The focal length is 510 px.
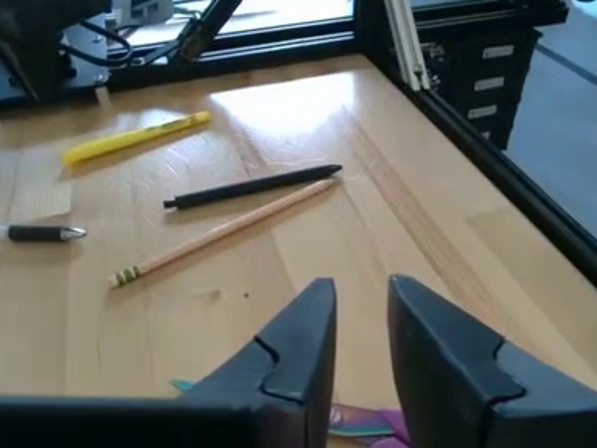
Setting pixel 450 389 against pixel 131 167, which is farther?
pixel 131 167

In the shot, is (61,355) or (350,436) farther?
(61,355)

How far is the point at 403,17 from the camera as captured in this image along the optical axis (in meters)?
0.529

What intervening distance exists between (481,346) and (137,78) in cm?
53.9

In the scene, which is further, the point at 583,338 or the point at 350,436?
the point at 583,338

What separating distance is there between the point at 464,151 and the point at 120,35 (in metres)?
0.411

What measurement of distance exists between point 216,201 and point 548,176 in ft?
5.231

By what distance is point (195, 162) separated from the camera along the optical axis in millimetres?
443

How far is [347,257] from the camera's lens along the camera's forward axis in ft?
1.158

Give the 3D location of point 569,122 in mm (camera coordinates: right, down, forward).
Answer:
(1074, -403, 1950)

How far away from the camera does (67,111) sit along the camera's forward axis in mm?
513

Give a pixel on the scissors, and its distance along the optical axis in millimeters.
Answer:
[378,430], 259 millimeters

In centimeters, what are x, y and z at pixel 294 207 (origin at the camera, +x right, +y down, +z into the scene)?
(-0.3, -1.3, 39.5)

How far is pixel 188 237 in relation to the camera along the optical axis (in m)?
0.372

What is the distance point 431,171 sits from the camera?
42.5 centimetres

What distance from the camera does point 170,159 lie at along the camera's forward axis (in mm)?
446

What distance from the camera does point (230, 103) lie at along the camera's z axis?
517mm

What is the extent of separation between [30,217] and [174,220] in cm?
11.5
